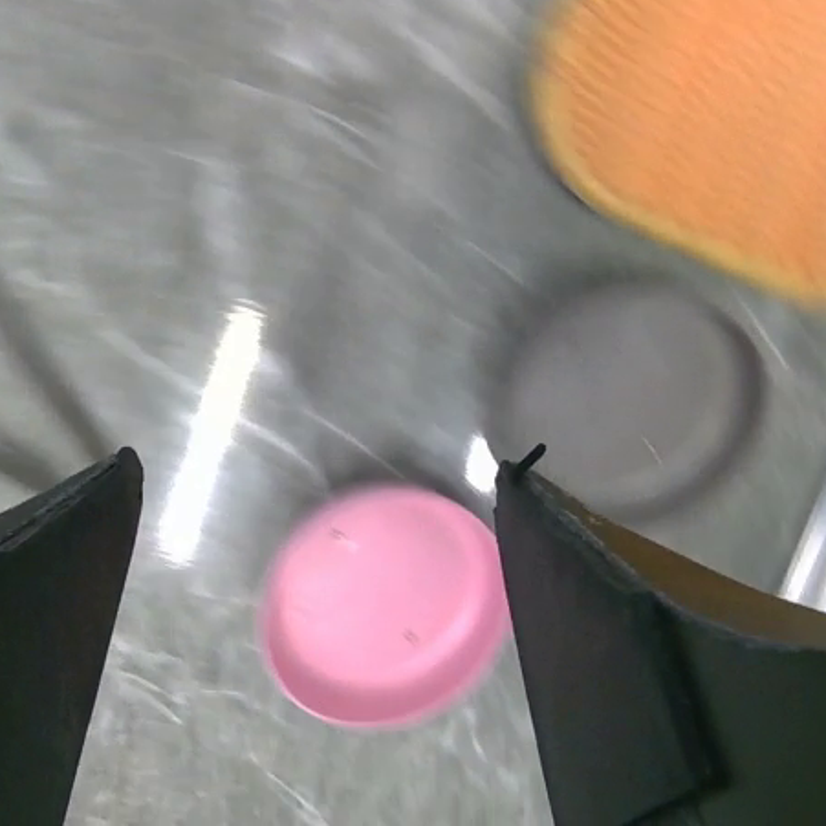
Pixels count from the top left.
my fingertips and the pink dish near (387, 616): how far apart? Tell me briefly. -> 20.5 cm from the fingertips.
